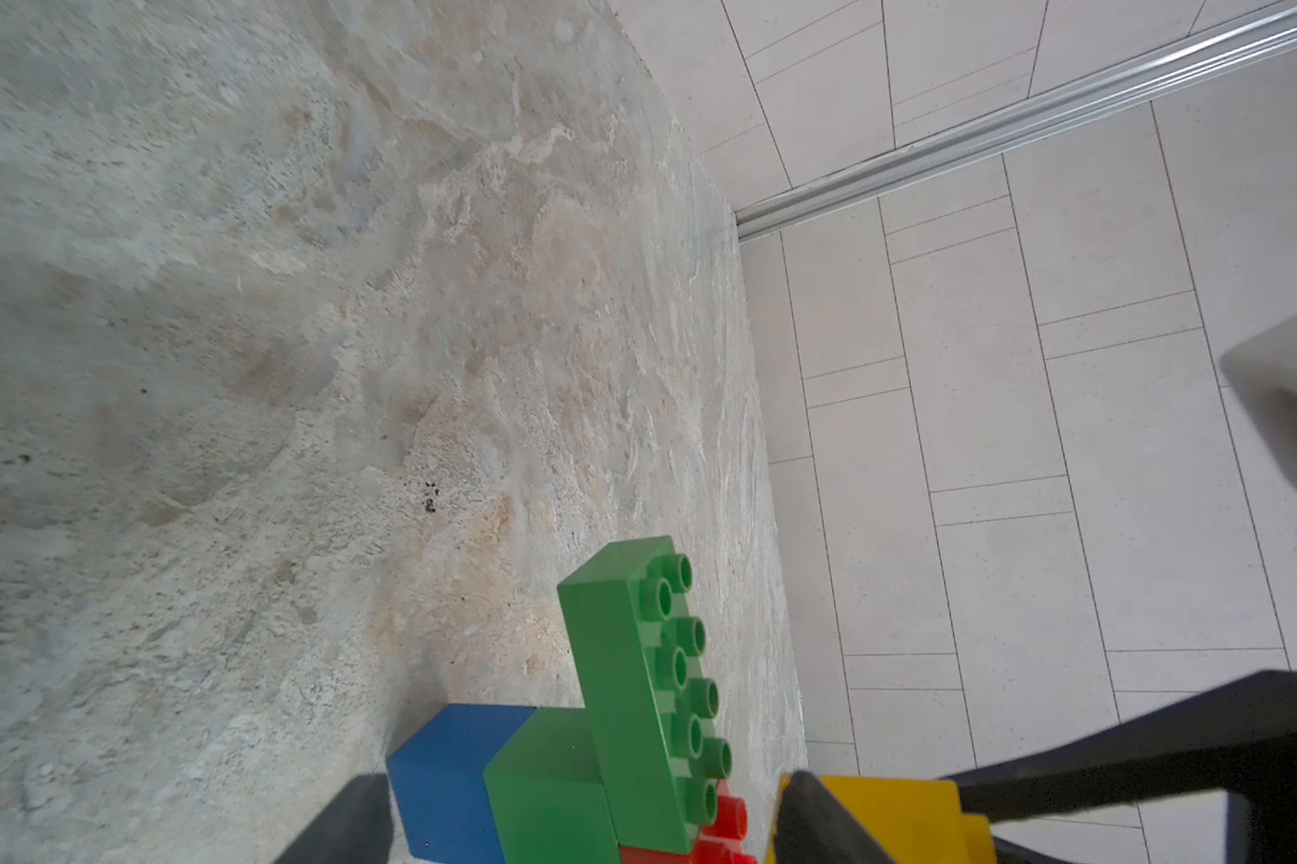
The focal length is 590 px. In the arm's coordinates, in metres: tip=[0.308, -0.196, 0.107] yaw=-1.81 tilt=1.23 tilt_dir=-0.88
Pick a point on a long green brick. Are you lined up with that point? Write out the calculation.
Long green brick: pixel (634, 631)
Spot straight below the gripper: (239, 771)
Gap right in the image ≈ 0.027 m
Gap up in the image ≈ 0.026 m
Image right, in the arm's axes = (cos(yaw), sin(yaw)) = (cos(-1.81), sin(-1.81)) = (-0.237, -0.972)
Image up, in the arm's axes = (-sin(yaw), cos(yaw)) = (0.972, -0.237)
Move = gap right · image right + gap up · image up = 0.027 · (-0.237, -0.972) + 0.026 · (0.972, -0.237) = (0.019, -0.032) m
New position = tip + move = (0.308, -0.196) + (0.019, -0.032) = (0.327, -0.228) m
Length of the move = √(0.019² + (-0.032)²) = 0.037 m
Lined up (within 0.02 m)? 0.037 ≥ 0.02, so no
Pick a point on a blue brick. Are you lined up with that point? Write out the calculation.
Blue brick: pixel (440, 763)
Spot straight below the gripper: (239, 771)
Gap right in the image ≈ 0.047 m
Gap up in the image ≈ -0.001 m
Image right, in the arm's axes = (cos(yaw), sin(yaw)) = (cos(-1.81), sin(-1.81)) = (-0.237, -0.972)
Image up, in the arm's axes = (-sin(yaw), cos(yaw)) = (0.972, -0.237)
Move = gap right · image right + gap up · image up = 0.047 · (-0.237, -0.972) + (-0.001) · (0.972, -0.237) = (-0.012, -0.045) m
New position = tip + move = (0.308, -0.196) + (-0.012, -0.045) = (0.296, -0.241) m
Length of the move = √((-0.012)² + (-0.045)²) = 0.047 m
Lined up (within 0.02 m)? 0.047 ≥ 0.02, so no
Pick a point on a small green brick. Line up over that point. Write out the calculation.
Small green brick: pixel (546, 789)
Spot straight below the gripper: (239, 771)
Gap right in the image ≈ 0.046 m
Gap up in the image ≈ -0.005 m
Image right, in the arm's axes = (cos(yaw), sin(yaw)) = (cos(-1.81), sin(-1.81)) = (-0.237, -0.972)
Image up, in the arm's axes = (-sin(yaw), cos(yaw)) = (0.972, -0.237)
Move = gap right · image right + gap up · image up = 0.046 · (-0.237, -0.972) + (-0.005) · (0.972, -0.237) = (-0.016, -0.044) m
New position = tip + move = (0.308, -0.196) + (-0.016, -0.044) = (0.292, -0.240) m
Length of the move = √((-0.016)² + (-0.044)²) = 0.047 m
Lined up to begin with (within 0.02 m)? 0.047 ≥ 0.02, so no
